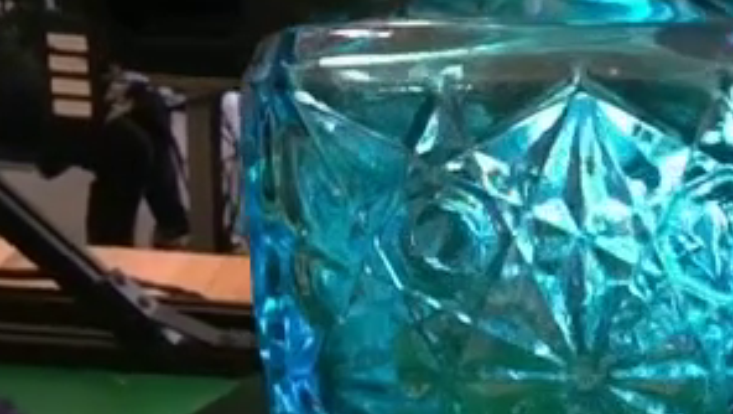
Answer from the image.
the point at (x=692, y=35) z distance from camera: 0.067 m
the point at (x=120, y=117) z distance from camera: 1.715 m
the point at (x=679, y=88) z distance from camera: 0.067 m
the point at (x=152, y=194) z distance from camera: 1.789 m
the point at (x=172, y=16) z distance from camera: 0.181 m
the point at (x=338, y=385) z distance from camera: 0.075 m
